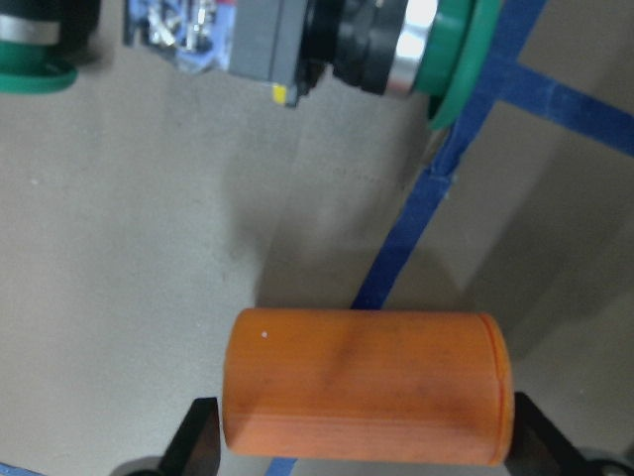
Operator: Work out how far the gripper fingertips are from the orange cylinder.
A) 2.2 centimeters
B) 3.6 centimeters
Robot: B
